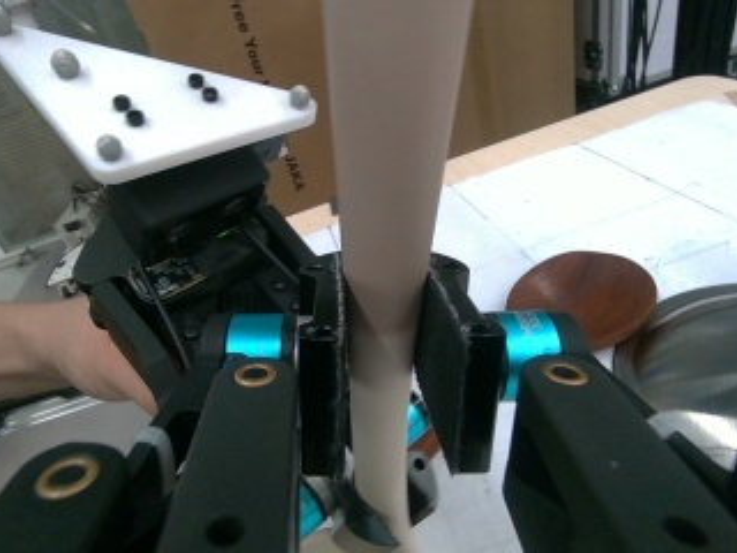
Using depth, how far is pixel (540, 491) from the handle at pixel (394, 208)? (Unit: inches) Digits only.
1.8
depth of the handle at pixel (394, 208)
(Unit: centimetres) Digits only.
7.9
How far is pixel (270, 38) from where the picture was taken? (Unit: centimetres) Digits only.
163.4
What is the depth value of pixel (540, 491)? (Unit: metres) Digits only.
0.070
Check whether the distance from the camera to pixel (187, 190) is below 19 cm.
Yes
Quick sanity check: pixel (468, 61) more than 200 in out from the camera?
No
